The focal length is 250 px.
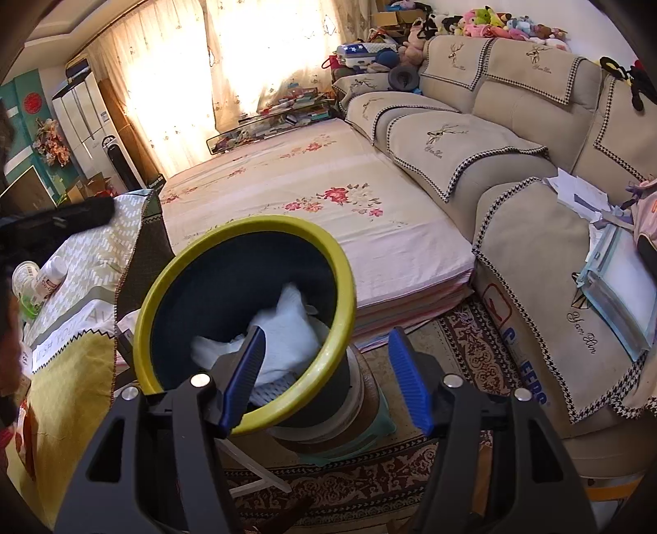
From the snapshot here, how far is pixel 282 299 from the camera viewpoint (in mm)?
321

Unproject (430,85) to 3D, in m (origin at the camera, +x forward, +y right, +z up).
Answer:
(1.319, 0.732, 1.294)

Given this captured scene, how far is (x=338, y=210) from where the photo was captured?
1050mm

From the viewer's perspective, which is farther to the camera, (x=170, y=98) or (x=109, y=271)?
(x=170, y=98)

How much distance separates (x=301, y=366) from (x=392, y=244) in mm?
658

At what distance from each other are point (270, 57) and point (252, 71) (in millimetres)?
234

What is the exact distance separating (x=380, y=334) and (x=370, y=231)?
37.4 cm

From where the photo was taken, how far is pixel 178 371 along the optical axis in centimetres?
22.7

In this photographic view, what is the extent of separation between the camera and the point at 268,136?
6.765 feet

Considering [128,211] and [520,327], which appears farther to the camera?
[520,327]

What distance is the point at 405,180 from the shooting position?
1.10 meters

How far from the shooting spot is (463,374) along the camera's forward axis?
68.3cm

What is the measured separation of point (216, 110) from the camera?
207.6cm

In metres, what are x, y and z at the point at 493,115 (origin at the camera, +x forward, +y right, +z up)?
(0.907, 0.861, 0.793)

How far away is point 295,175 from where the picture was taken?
4.485 ft

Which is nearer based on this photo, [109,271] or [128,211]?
[109,271]

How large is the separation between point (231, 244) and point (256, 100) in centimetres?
260.4
